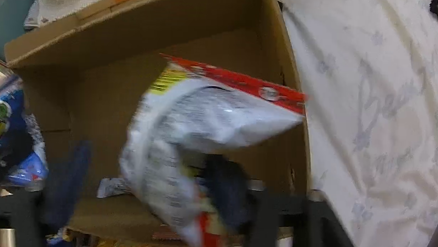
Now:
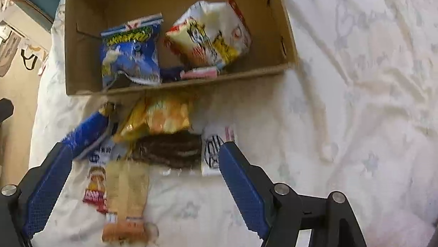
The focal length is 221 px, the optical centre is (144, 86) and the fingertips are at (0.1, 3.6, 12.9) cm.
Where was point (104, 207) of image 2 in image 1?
out of view
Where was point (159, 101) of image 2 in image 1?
[128, 242]
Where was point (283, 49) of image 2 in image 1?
[292, 176]
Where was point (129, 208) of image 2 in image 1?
out of view
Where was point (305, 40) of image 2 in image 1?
[318, 139]
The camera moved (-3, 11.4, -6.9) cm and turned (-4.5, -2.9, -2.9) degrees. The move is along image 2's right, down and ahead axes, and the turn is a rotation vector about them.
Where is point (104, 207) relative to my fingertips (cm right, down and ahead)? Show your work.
In image 1: out of view, so can't triangulate
Depth ≈ 26.3 cm
Right of the camera ≈ -5.5 cm
Down from the camera ≈ 16.3 cm
From the fingertips = (right, down, depth) − fingertips = (-5.5, 16.3, 26.3) − (0.1, 3.6, 12.9) = (-5.6, 12.7, 13.4) cm
If I closed now, would that point be between the fingertips? no
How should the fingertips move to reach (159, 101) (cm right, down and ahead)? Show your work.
In image 1: (128, 242)
Lens distortion: too large to triangulate
Depth ≈ 25.9 cm
Right of the camera = (x − centre x) × depth / focal length = (159 − 144) × 25.9 / 221 = 1.8 cm
Down from the camera = (y − centre y) × depth / focal length = (101 − 86) × 25.9 / 221 = 1.8 cm
From the fingertips = (right, down, depth) − fingertips = (1.8, 1.8, 25.9) − (0.1, 3.6, 12.9) = (1.7, -1.8, 13.0) cm
If I closed now, would that point be between the fingertips? no
